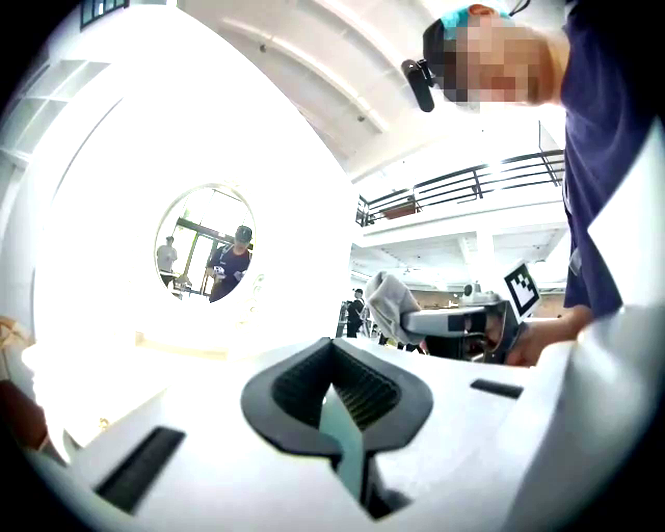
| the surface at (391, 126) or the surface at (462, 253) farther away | surface at (391, 126) |
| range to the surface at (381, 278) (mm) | 200 |
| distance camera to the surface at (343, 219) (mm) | 1168 |
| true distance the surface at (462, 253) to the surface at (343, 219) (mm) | 3134 |
